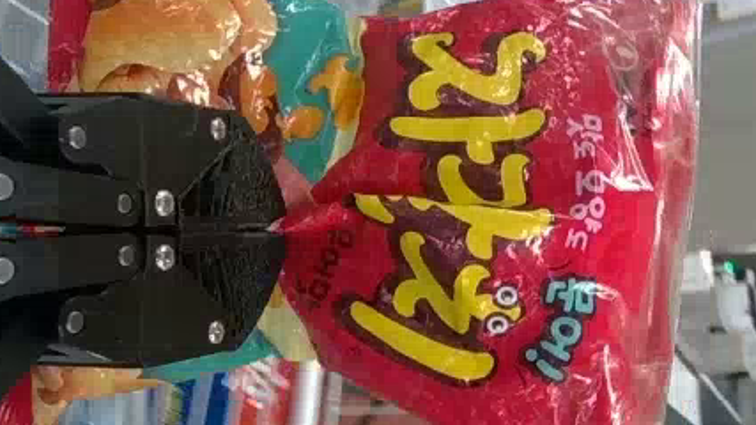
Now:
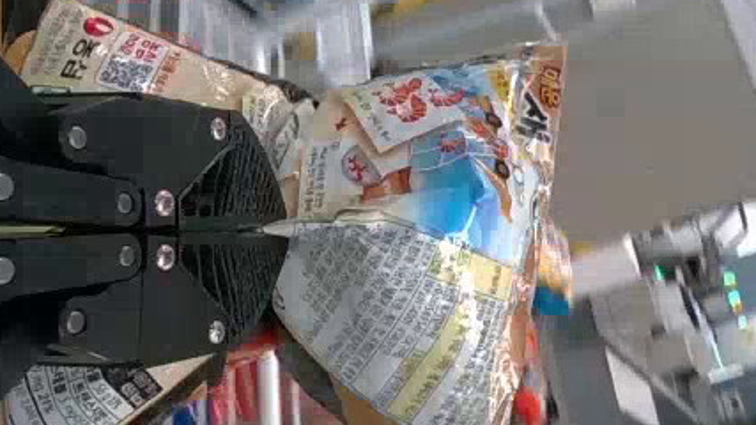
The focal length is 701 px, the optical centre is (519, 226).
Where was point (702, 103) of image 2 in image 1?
out of view
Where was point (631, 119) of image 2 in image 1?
[738, 136]
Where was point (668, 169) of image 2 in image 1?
out of view
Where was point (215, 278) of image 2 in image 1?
on the gripper
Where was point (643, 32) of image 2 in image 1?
out of view
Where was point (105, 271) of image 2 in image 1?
on the gripper
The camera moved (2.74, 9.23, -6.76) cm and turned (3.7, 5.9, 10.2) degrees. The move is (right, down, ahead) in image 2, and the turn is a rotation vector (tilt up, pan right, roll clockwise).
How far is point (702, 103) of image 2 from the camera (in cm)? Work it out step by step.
Match in image 1: out of view, so can't triangulate
Estimated depth ≈ 177.8 cm
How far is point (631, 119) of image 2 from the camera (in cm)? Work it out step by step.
Match in image 1: (738, 136)
Lens distortion: small
Without the rotation = (738, 136) rotated by (-3.7, -5.9, -10.2) degrees = (645, 153)
Shift in y = 153 - 119 = 34 px
Pixels from centre = 153 - 226 = -73 px
Depth = (focal length × move down - pixels from centre × move ahead) / shift = (701 × 9.23 - (-73) × (-6.76)) / 34 = (6470.23 - 493.48) / 34 = 5976.75 / 34 = 175.8 cm
